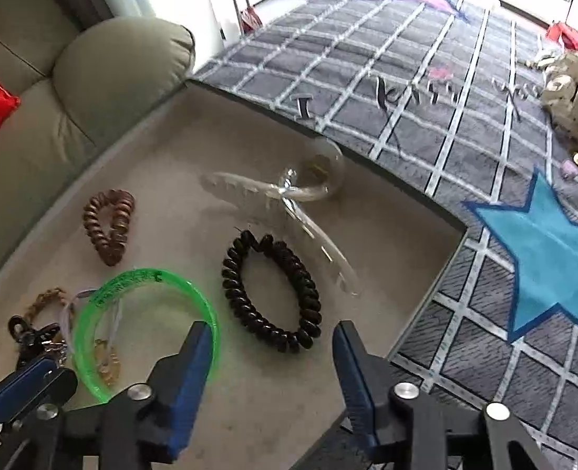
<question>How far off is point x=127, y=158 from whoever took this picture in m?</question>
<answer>0.204 m</answer>
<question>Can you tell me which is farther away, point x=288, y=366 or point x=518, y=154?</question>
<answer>point x=518, y=154</answer>
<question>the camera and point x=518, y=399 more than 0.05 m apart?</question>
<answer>yes</answer>
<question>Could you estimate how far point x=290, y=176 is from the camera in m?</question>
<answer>0.167 m</answer>
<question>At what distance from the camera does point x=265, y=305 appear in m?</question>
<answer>0.159 m</answer>
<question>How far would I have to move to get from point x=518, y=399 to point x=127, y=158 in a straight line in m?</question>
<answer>0.288 m</answer>
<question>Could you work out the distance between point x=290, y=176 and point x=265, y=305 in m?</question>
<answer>0.068 m</answer>
